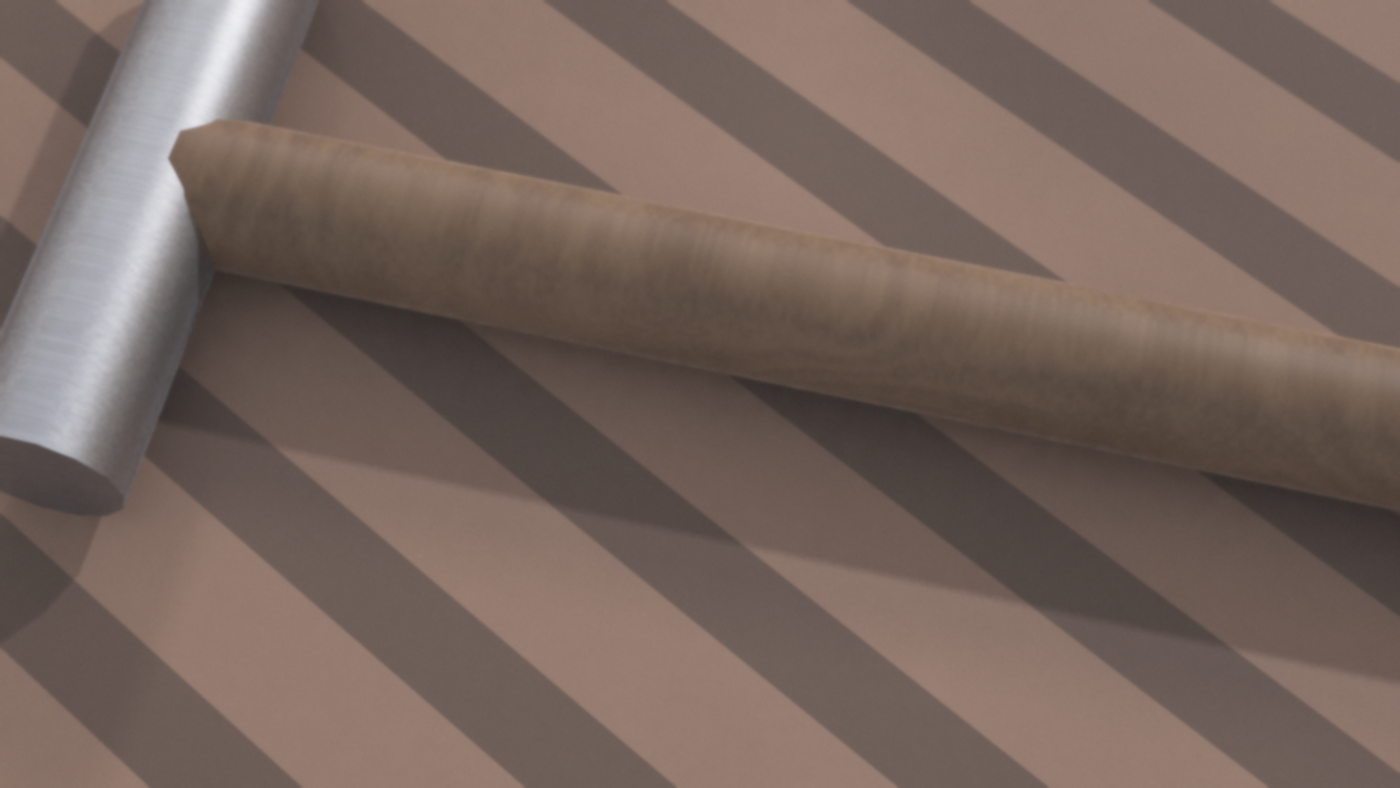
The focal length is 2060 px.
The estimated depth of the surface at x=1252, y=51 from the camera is 14.6 inches.
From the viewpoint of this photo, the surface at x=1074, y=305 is 12.5 inches away.
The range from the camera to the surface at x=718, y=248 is 12.6 inches.
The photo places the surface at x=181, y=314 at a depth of 12.8 inches.
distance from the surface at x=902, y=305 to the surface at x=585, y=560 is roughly 2.5 inches
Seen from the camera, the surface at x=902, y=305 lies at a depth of 12.4 inches.
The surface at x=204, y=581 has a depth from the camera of 12.6 inches.
